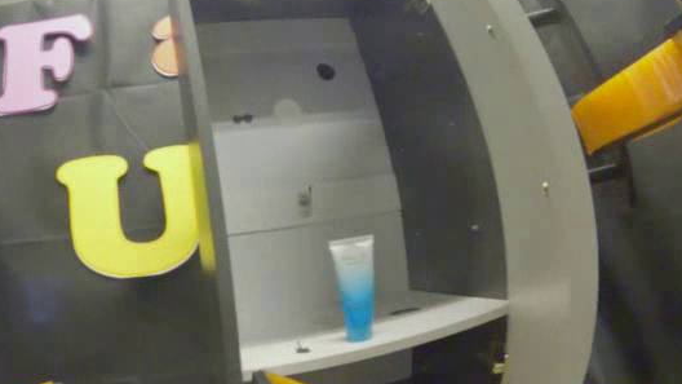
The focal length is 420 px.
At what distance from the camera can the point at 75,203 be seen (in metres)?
0.851

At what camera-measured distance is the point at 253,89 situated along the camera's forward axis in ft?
2.589

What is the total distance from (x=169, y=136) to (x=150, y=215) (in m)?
0.240

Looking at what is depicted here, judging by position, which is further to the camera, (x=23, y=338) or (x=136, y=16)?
(x=136, y=16)

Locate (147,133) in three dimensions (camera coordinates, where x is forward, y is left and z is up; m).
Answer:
(0.962, 0.488, 0.173)

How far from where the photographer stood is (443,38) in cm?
60.6

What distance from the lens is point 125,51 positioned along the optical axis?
0.986 metres

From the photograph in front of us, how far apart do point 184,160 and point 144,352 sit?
1.846 feet

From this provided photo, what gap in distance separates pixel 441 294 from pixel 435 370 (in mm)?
163

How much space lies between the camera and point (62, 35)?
36.22 inches

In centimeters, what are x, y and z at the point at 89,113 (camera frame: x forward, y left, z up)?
(91.0, 64.0, 24.2)

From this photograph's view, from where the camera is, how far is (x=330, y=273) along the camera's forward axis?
2.576 ft

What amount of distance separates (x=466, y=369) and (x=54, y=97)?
1184 millimetres

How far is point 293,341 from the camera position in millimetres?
532

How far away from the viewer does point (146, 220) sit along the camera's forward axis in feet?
3.020

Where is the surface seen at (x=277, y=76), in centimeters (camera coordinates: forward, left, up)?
(81.1, 11.9, 26.5)

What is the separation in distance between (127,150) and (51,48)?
453mm

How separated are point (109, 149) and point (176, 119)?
0.200 metres

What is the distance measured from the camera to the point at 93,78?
93.1cm

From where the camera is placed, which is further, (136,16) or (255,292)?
(136,16)
